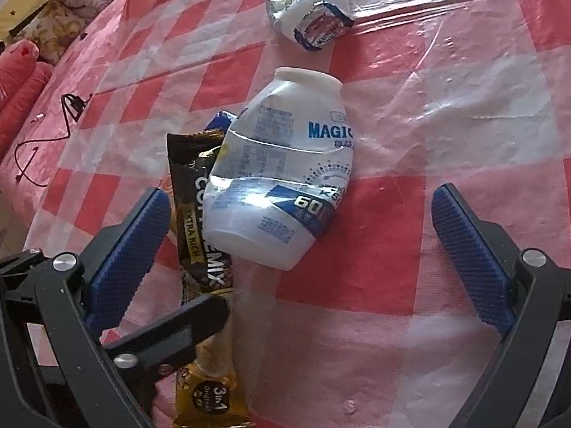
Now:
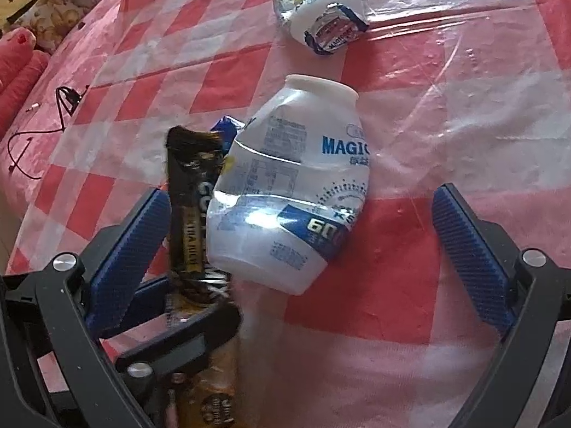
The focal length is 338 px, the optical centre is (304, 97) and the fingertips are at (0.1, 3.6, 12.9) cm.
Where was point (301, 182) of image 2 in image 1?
[289, 164]
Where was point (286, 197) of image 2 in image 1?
[276, 178]
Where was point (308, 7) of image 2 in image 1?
[296, 6]
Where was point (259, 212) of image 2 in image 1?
[250, 192]
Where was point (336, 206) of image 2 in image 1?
[322, 185]
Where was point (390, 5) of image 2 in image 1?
[375, 1]
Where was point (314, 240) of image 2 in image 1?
[301, 215]
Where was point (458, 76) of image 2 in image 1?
[436, 63]
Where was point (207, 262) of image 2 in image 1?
[207, 250]
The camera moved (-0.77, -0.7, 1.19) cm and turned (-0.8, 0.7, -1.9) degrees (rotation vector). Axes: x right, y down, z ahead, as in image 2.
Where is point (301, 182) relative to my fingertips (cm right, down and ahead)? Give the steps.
Same point in image 1: (289, 164)
Lens distortion: small
Without the rotation = (289, 164) rotated by (0.8, -0.7, 1.9) degrees = (283, 159)
Parallax in y = 159 - 182 = -23 px
Pixels from centre = 159 - 97 = 62 px
Depth = (focal length * move down - pixels from centre * move ahead) / parallax = (338 * (-0.7) - 62 * 1.19) / (-23) = (-236.6 - 73.78) / (-23) = -310.38 / (-23) = 13.5 cm
Right of the camera = (x - centre x) * depth / focal length = (301 - 304) * 13.5 / 338 = -0.1 cm
Down from the camera = (y - centre y) * depth / focal length = (182 - 97) * 13.5 / 338 = 3.4 cm
From the fingertips = (right, down, depth) - fingertips = (-0.1, 3.4, 13.5) - (0.1, 3.6, 12.9) = (-0.2, -0.2, 0.6) cm
Between the fingers? maybe
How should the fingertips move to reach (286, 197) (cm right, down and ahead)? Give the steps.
Same point in image 1: (276, 178)
Lens distortion: small
Without the rotation = (276, 178) rotated by (0.8, -0.7, 1.9) degrees = (269, 172)
Parallax in y = 172 - 197 = -25 px
Pixels from centre = 172 - 97 = 75 px
Depth = (focal length * move down - pixels from centre * move ahead) / parallax = (338 * (-0.7) - 75 * 1.19) / (-25) = (-236.6 - 89.25) / (-25) = -325.85 / (-25) = 13.0 cm
Right of the camera ≈ -0.7 cm
Down from the camera ≈ 4.0 cm
From the fingertips = (right, down, depth) - fingertips = (-0.7, 4.0, 13.0) - (0.1, 3.6, 12.9) = (-0.8, 0.4, 0.1) cm
Between the fingers? yes
